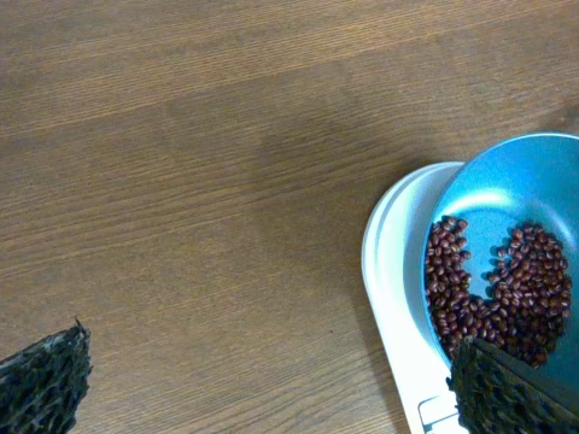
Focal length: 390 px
Question: Which one's further back, the spot at (36, 364) or the spot at (297, 409)?
Answer: The spot at (297, 409)

Question: Could you check if the spot at (270, 58) is closer to the camera than 44 centimetres?
Answer: Yes

Question: What's the length of the vector from the spot at (297, 409) to the spot at (311, 22), in centimeters? Roughly is fine. Spell it out.
Answer: Thirty-one centimetres

Question: Which is closer: the spot at (246, 410), the spot at (311, 22)?
Answer: The spot at (246, 410)

Question: How far from the spot at (270, 58) is the spot at (246, 410), in centimeters? Roughly is fine. Spell it out.
Answer: Twenty-eight centimetres

Question: Say the depth of the spot at (171, 251). Report lengths in centimeters. Roughly is fine. Spell it out.
Answer: Thirty centimetres

Question: What's the straight distance from the spot at (286, 324) over to the spot at (171, 251), in centimeters? Roughly is fine. Spell it out.
Answer: Ten centimetres

